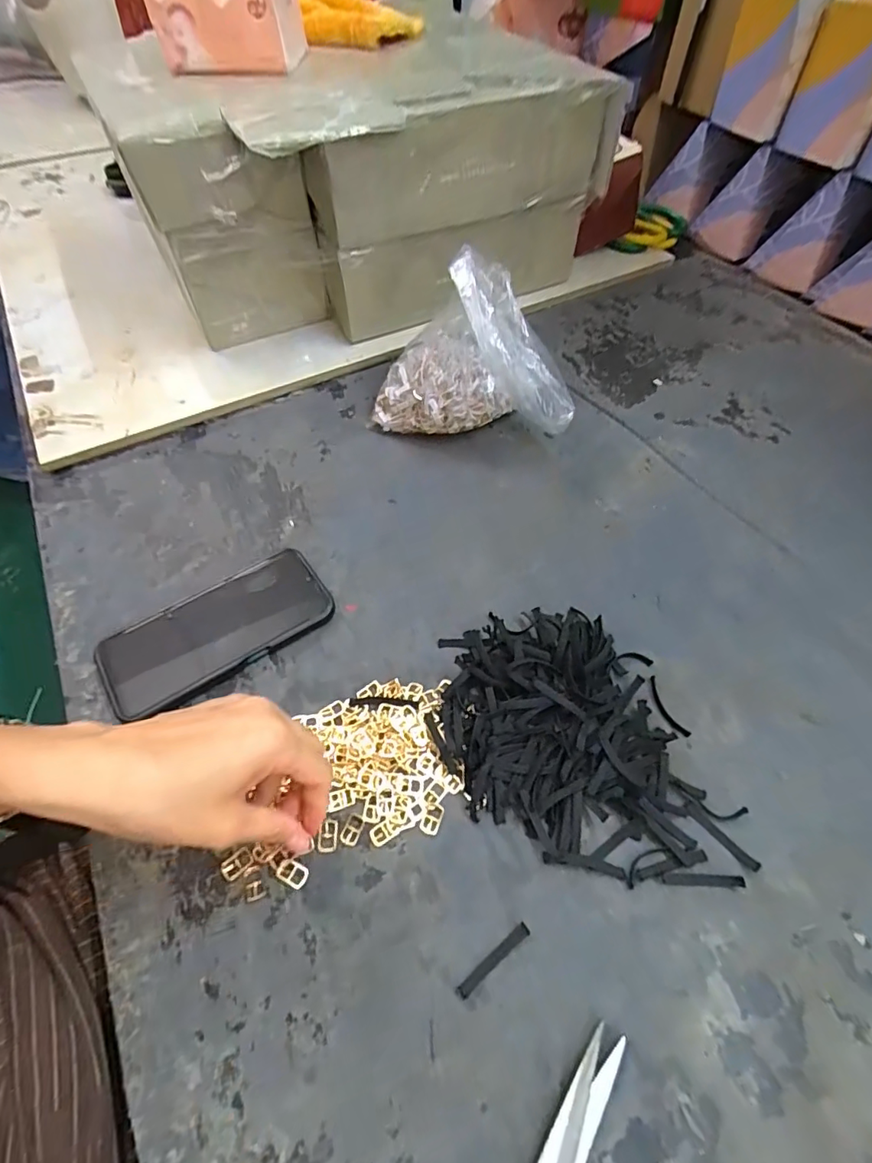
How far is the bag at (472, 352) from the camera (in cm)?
48.4
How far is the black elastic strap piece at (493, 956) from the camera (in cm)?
29.0
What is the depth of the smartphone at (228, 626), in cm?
40.5
